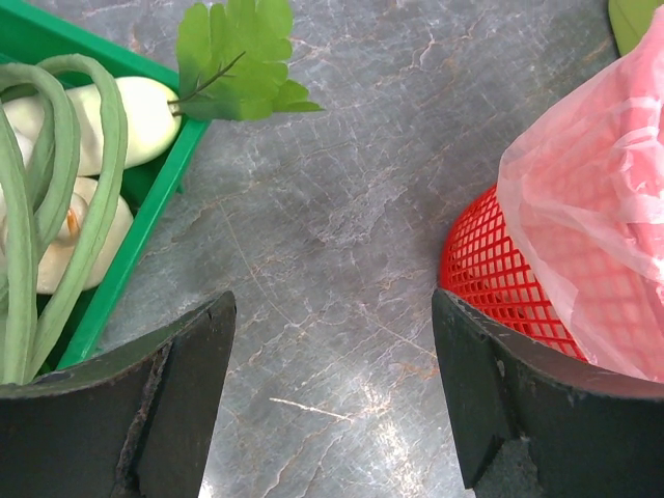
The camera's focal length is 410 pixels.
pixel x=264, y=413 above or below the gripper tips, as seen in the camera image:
below
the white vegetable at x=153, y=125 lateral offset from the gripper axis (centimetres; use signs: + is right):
-11
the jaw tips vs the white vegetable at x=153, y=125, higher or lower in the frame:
lower
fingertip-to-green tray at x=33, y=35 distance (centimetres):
28
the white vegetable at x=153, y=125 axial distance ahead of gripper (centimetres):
14
